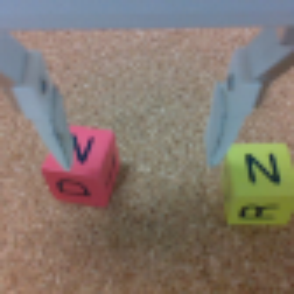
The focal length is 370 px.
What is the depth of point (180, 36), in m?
0.340
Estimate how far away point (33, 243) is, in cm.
22.1
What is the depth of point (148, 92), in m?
0.298
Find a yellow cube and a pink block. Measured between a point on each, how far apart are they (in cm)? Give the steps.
Yellow cube: at (257, 180), depth ≈ 19.9 cm
Pink block: at (92, 176), depth ≈ 20.7 cm
Difference in the image plane ≈ 9.0 cm
Depth difference = 20.7 - 19.9 = 0.8 cm
Straight-line distance = √(difference in the image plane² + depth difference²) = √(9.0² + 0.8²) = 9.0 cm
